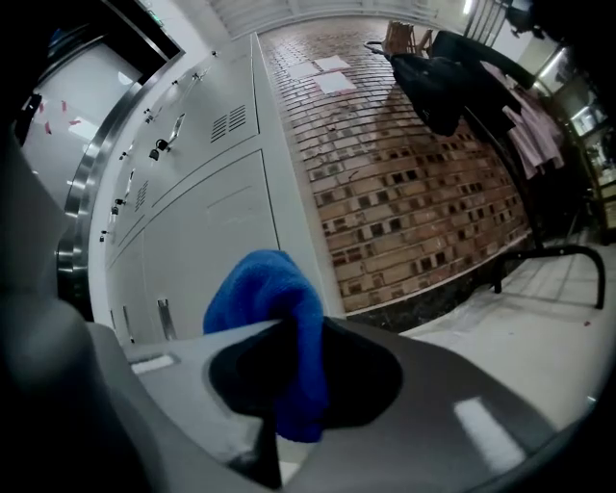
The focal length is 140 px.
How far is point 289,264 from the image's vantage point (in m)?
0.107

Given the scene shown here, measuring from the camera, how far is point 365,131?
583 mm

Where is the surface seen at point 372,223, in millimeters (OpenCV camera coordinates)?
(250, -86, 537)

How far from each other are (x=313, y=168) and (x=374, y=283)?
1.818 ft

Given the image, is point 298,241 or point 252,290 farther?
point 298,241

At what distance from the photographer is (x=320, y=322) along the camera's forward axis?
0.313ft

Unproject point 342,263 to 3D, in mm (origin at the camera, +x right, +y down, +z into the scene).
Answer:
(127, 67, 546)

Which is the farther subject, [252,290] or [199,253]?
[199,253]

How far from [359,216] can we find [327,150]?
1.153ft

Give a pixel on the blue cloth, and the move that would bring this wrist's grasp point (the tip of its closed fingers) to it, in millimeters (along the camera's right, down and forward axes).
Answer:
(274,307), offset (-17, -9, -10)

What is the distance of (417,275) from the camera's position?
483mm

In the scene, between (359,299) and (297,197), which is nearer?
(297,197)

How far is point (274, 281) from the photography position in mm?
100

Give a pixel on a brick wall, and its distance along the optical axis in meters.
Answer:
[404,183], 0.525 meters

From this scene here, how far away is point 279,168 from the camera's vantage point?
0.146 meters

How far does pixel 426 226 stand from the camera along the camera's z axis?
1.611 feet

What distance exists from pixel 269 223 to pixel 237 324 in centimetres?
9.5

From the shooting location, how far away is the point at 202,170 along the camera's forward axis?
0.173 m

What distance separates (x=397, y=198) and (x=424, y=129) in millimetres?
504
